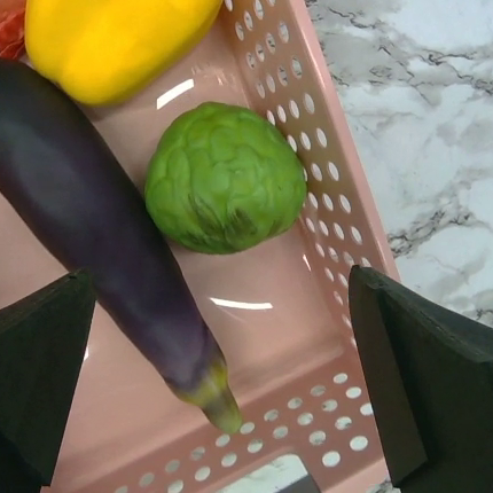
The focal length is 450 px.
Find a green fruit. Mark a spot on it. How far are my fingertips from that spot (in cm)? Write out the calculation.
Where the fingertips would meet: pixel (223, 280), depth ≈ 14.9 cm
Green fruit: pixel (226, 184), depth ≈ 17.7 cm
Ahead = object depth − fingertip depth = 17.7 − 14.9 = 2.8 cm
Right of the fingertips ≈ 0.0 cm
Down from the fingertips ≈ -3.4 cm
Distance = √(ahead² + right² + down²) = √(2.8² + 0.0² + (-3.4)²) = 4.4 cm
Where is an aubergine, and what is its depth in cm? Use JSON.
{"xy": [37, 146], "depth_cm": 18.3}
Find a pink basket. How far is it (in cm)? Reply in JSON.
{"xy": [272, 300], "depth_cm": 26.2}
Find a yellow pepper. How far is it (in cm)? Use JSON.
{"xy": [116, 10], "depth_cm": 17.3}
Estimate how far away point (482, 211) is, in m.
0.289
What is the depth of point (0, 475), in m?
0.091
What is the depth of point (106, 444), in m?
0.250
